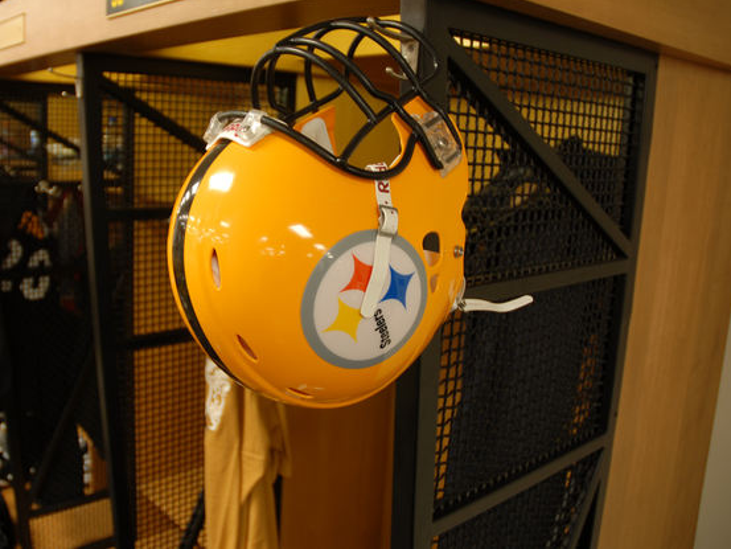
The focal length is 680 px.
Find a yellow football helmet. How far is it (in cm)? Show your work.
Pixel: (324, 220)
Opposite edges: (276, 397), (380, 21)
Size in pixels = √((380 − 276)² + (397 − 21)²) = 390 px
Real size ≈ 37.3 cm
Depth = focal length × real size / size in pixels = 680 × 37.3 / 390 = 65.0 cm
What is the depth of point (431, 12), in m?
0.69
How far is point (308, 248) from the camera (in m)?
0.61
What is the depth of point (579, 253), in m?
1.04
